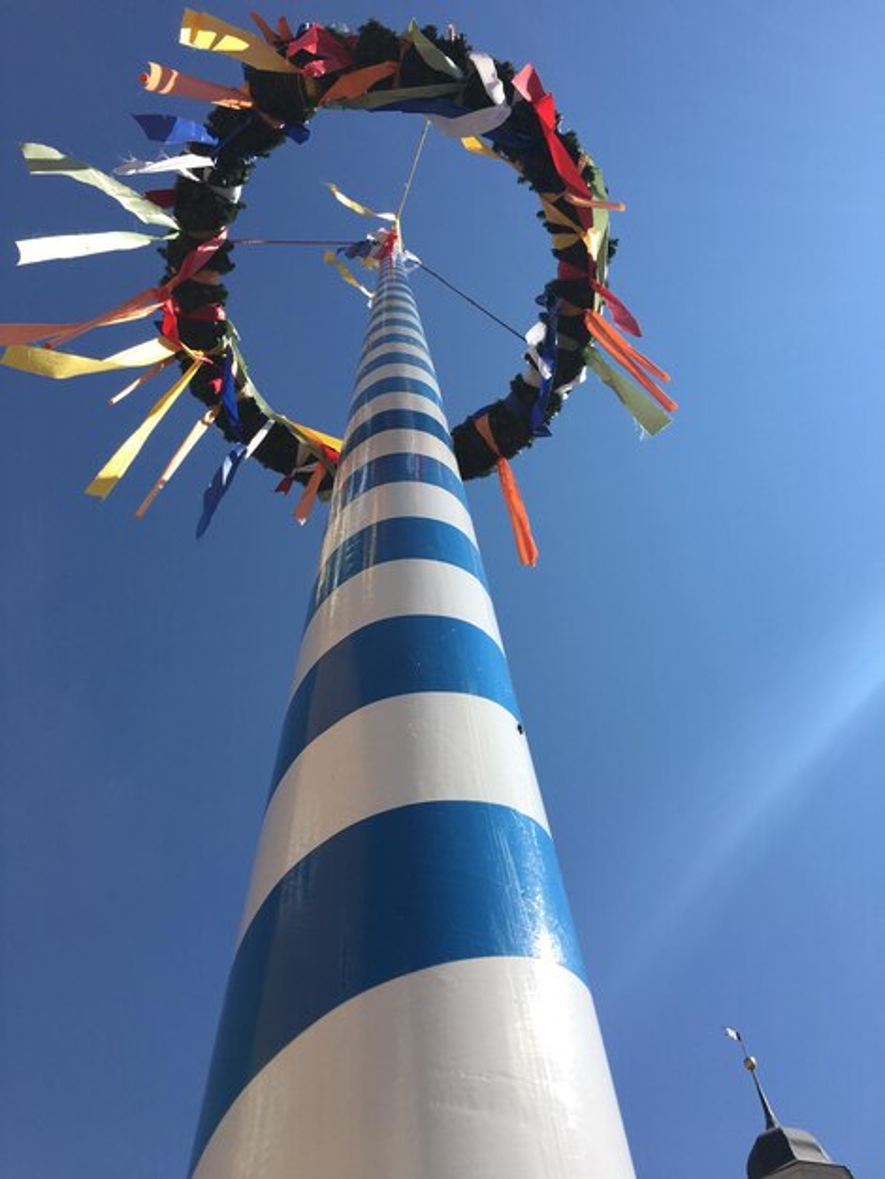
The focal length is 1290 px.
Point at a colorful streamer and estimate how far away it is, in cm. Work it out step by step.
Pixel: (95, 179)
Opposite edges: (21, 145), (177, 225)
Size in the image = sqrt((177 - 21)**2 + (225 - 145)**2) = 175 px
Physical size ~ 64.3 cm
Depth = focal length * physical size / size in the image = 1290 * 64.3 / 175 = 474.0 cm
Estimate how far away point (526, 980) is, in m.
2.63
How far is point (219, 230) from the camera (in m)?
5.62
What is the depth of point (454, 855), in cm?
274.9
